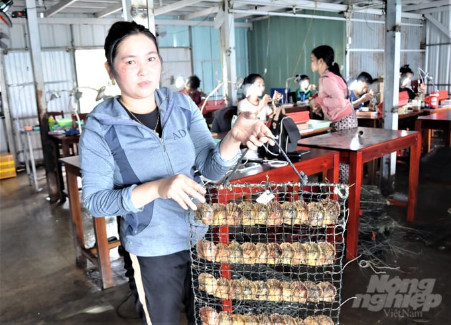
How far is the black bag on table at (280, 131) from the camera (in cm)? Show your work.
Edge pixels: (280, 112), (280, 154)
True size ≈ 30.4 cm
Size in pixels = 154 - 112 = 42 px
Focal length ≈ 410 px
Depth = focal length · true size / size in pixels = 410 · 30.4 / 42 = 296.8 cm
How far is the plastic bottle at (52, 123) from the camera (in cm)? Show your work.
Edge pixels: (50, 115), (52, 130)
True size ≈ 20.6 cm
Size in pixels = √((52 - 50)² + (130 - 115)²) = 15 px
Depth = focal length · true size / size in pixels = 410 · 20.6 / 15 = 563.1 cm
